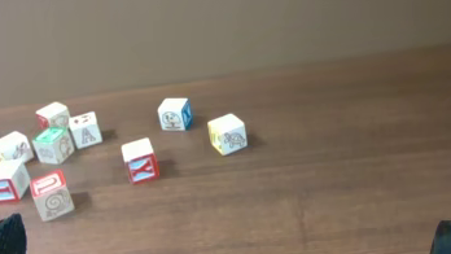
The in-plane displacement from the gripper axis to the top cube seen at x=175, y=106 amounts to 6.6 cm to the left and 16.1 cm down.
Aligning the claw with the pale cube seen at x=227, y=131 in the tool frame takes 0.3 cm to the left and 15.8 cm down.
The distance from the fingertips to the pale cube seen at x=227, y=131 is 35.4 cm.
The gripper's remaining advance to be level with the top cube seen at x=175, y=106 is 38.0 cm.
